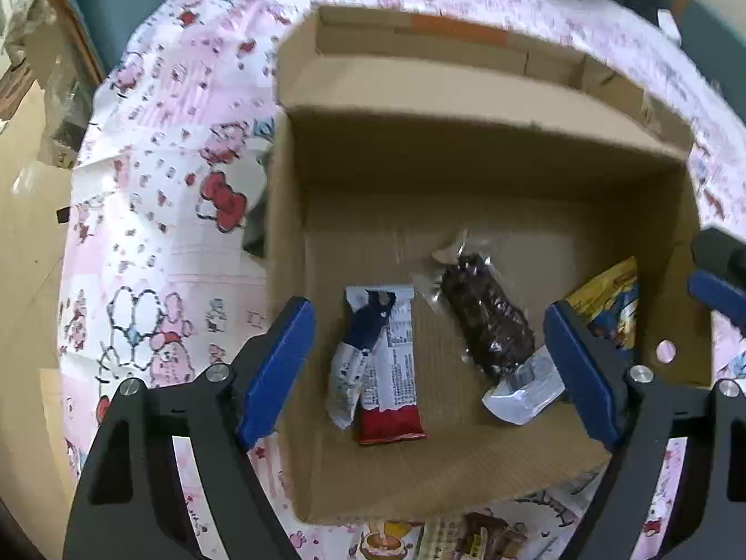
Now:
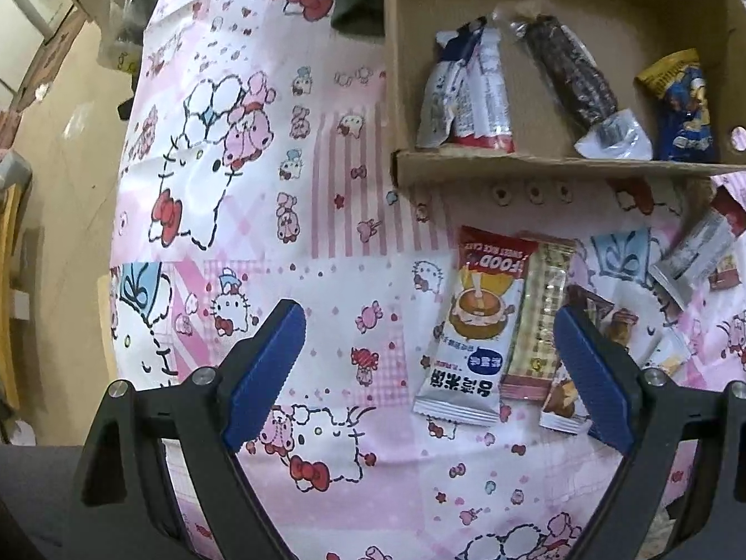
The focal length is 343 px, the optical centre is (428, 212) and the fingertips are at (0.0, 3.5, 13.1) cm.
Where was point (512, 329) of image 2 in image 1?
[411, 557]
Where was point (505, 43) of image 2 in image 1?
[420, 298]
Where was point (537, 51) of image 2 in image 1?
[453, 303]
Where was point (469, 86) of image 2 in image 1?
[375, 364]
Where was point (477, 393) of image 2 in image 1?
out of view
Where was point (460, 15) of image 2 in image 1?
[375, 258]
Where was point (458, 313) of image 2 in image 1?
[366, 547]
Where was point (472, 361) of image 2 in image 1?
out of view
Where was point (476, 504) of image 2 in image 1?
out of view
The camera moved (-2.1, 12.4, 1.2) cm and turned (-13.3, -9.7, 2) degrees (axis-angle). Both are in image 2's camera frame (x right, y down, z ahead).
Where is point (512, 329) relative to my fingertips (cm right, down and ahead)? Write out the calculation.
Same point in image 1: (411, 557)
Lens distortion: too large to triangulate
Estimated depth ~ 17.0 cm
Right of the camera ~ 4.4 cm
Down from the camera ~ 6.2 cm
From the fingertips = (right, down, depth) - fingertips = (4.4, 6.2, 17.0) - (0.0, 3.5, 13.1) = (4.4, 2.7, 3.9) cm
Would the fingertips close on that exact spot? no
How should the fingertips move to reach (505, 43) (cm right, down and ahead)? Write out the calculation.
Same point in image 1: (420, 298)
Lens distortion: too large to triangulate
Estimated depth ~ 22.2 cm
Right of the camera ~ 5.6 cm
Down from the camera ~ -12.2 cm
From the fingertips = (right, down, depth) - fingertips = (5.6, -12.2, 22.2) - (0.0, 3.5, 13.1) = (5.6, -15.7, 9.1) cm
Would the fingertips close on that exact spot? no
